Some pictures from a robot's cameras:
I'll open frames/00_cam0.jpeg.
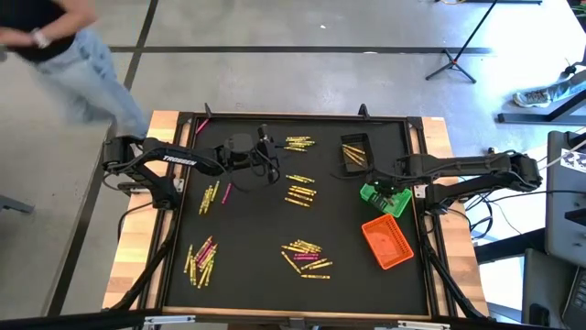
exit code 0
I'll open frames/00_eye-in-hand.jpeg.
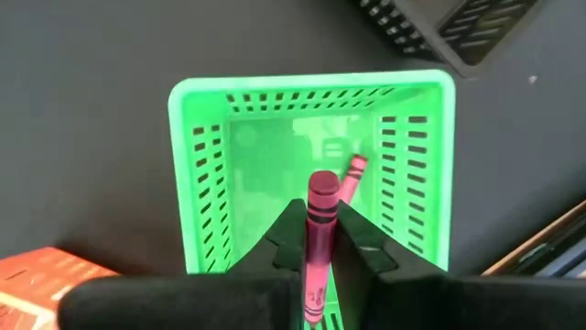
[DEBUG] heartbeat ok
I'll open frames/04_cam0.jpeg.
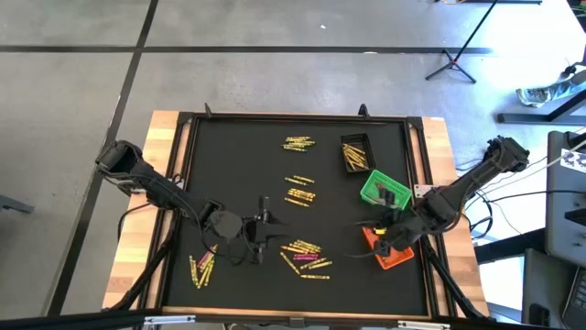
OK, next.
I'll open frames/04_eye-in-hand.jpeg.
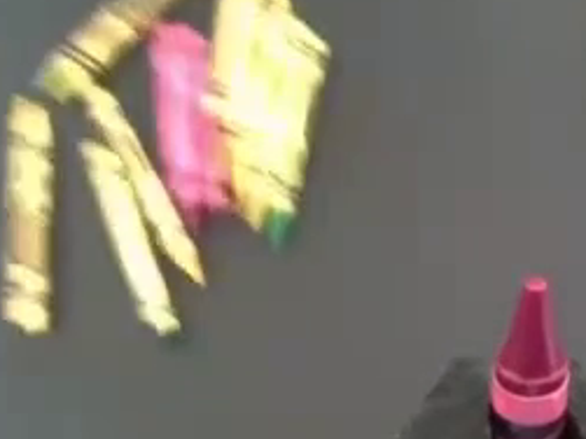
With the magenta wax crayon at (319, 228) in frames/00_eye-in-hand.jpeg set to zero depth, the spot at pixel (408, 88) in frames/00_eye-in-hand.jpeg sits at 5 cm.
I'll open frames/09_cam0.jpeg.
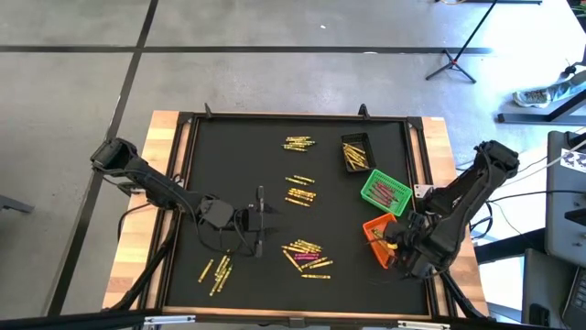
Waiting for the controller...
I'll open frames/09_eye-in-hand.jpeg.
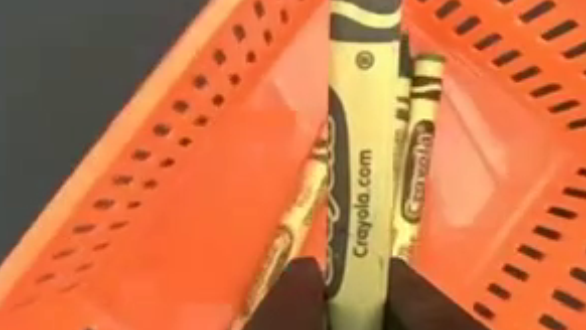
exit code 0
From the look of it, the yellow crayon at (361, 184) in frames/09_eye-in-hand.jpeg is 9 cm from the camera.
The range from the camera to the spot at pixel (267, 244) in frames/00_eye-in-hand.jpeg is 7 cm.
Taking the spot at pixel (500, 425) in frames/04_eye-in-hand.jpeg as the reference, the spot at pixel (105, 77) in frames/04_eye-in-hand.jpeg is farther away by 25 cm.
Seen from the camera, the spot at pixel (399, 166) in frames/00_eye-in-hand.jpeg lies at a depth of 15 cm.
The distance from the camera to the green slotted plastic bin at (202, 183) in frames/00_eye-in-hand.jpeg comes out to 13 cm.
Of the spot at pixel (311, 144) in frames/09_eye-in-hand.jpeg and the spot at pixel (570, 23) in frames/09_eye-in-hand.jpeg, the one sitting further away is the spot at pixel (311, 144) in frames/09_eye-in-hand.jpeg.
